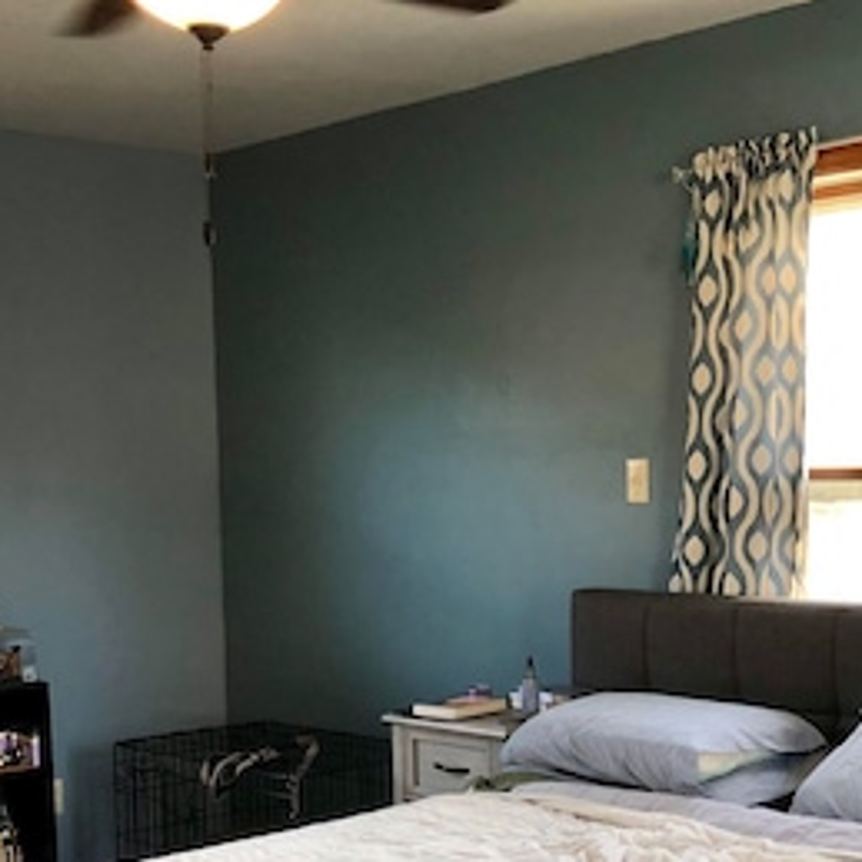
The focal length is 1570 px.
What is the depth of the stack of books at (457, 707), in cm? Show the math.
Edges: (413, 715), (505, 700)
Physical size ≈ 25.8 cm
Size in the image = √((505 - 413)² + (715 - 700)²) = 93 px
Depth = focal length × physical size / size in the image = 1570 × 25.8 / 93 = 435.5 cm
